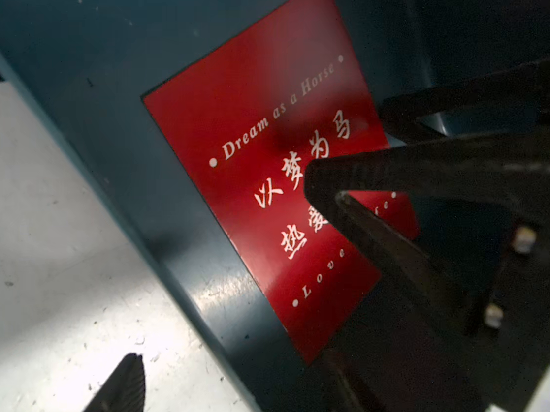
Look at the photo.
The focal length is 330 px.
- deeper object, the spot at (106, 117) vs the spot at (380, 33): spot at (380, 33)
- deeper object, the spot at (432, 309) vs the spot at (249, 240): spot at (249, 240)
- deeper object, the spot at (352, 112) vs the spot at (145, 308): spot at (352, 112)
- direct distance the spot at (352, 112)–the spot at (432, 309) (millimetres): 93
- distance from camera to the spot at (178, 200) (millimetres): 120
- distance from the spot at (145, 308) to the spot at (249, 240) (millimetres): 49
- the spot at (380, 33) → the spot at (178, 200) length (millimetres): 130
